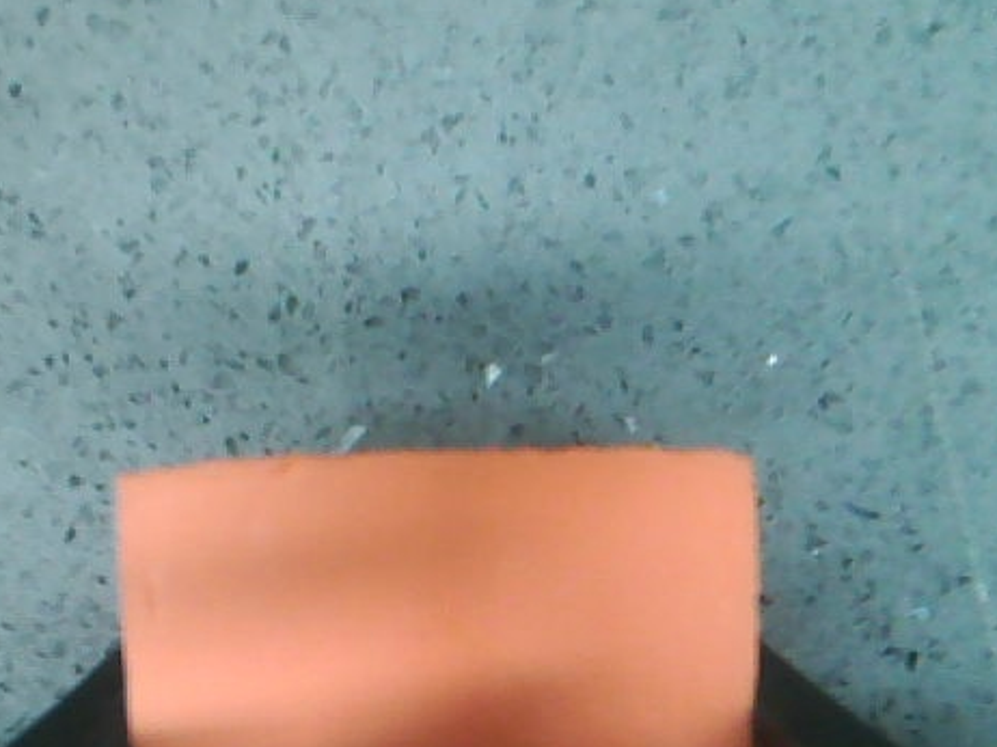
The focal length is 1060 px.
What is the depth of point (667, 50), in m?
0.183
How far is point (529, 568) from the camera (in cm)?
9.2
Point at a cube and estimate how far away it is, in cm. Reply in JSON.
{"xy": [439, 625], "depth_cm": 9.0}
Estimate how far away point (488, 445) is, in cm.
16.3
